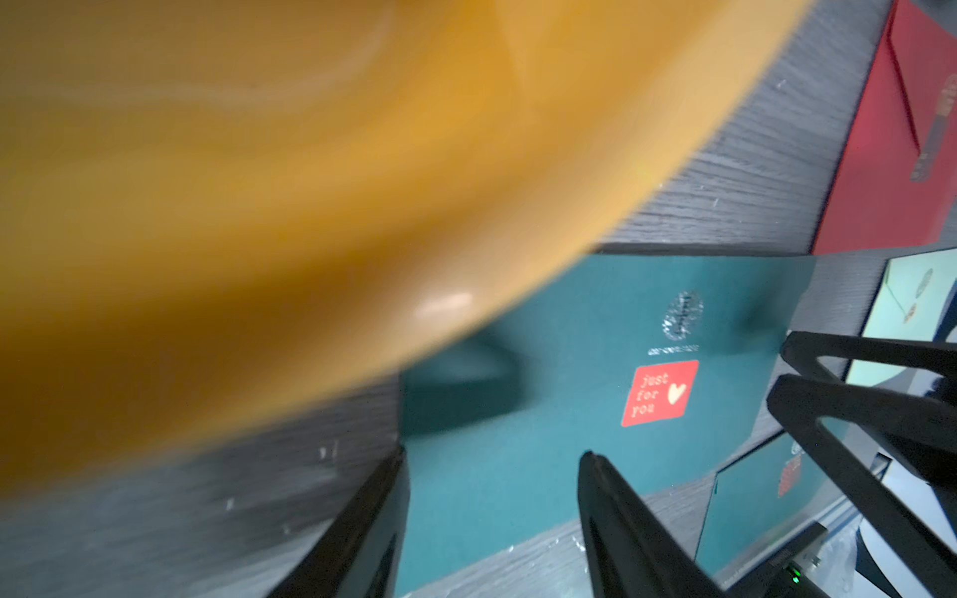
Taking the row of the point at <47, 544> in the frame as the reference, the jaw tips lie above it.
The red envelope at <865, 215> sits 9.8 inches from the gripper's fingertips.
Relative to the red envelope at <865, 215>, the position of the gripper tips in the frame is lower.
